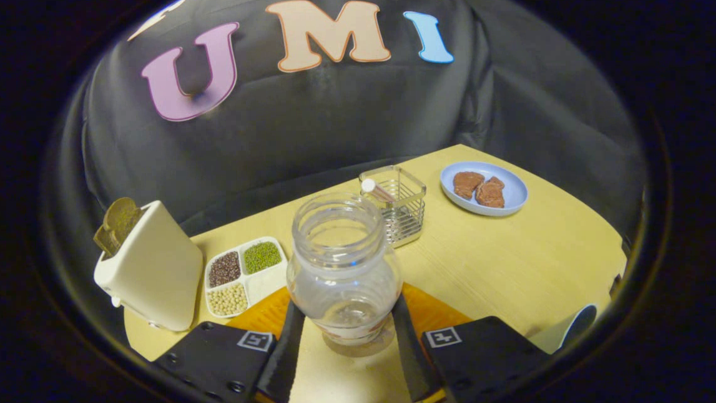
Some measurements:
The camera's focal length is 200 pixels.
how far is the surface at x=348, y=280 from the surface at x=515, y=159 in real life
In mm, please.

1227 mm

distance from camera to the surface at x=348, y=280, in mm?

87 mm

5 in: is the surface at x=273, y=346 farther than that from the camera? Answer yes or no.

no

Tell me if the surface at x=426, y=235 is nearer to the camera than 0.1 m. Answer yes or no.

no

